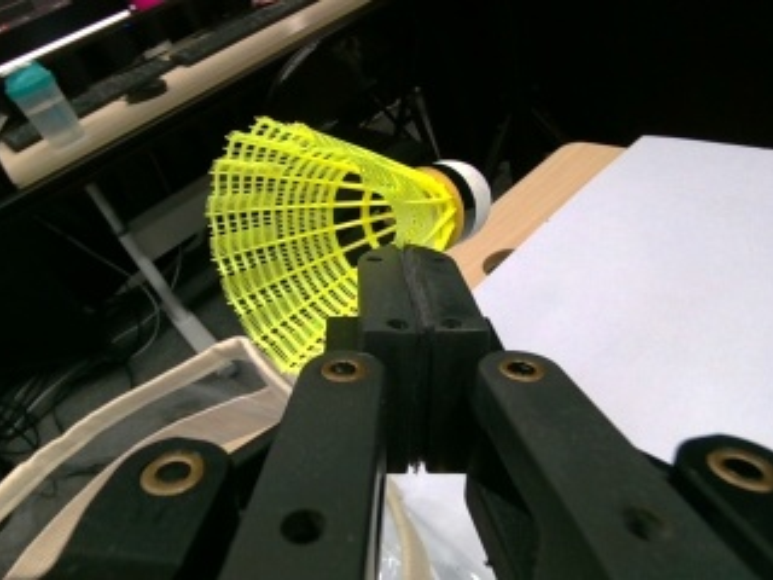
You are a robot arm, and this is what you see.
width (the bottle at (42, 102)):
8.9cm
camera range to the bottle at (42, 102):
103.8cm
